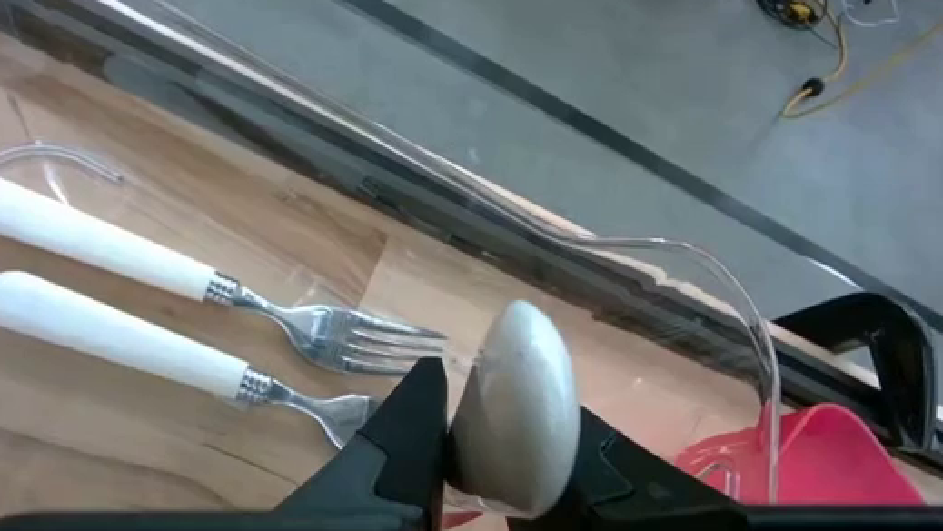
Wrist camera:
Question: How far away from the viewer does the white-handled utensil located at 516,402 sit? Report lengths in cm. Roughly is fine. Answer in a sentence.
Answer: The estimated depth of the white-handled utensil located at 516,402 from the camera is 7 cm.

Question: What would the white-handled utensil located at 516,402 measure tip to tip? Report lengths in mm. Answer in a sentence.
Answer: A ruler laid along the white-handled utensil located at 516,402 would read about 26 mm.

